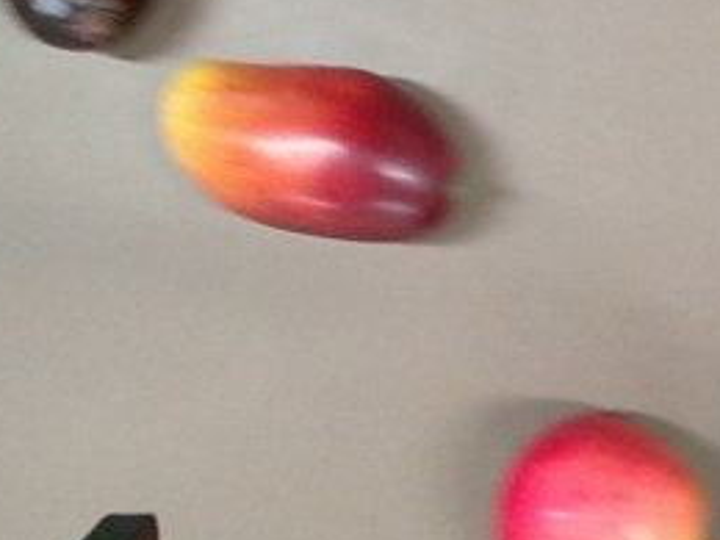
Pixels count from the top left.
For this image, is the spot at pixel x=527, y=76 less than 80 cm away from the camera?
Yes.
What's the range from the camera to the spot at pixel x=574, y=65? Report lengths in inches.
16.7 in.
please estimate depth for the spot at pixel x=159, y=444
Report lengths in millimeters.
501 mm.
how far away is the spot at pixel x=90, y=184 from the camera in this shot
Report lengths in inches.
19.5 in.
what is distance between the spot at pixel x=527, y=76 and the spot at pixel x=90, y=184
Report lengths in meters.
0.200 m.
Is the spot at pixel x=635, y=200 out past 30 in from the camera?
No.
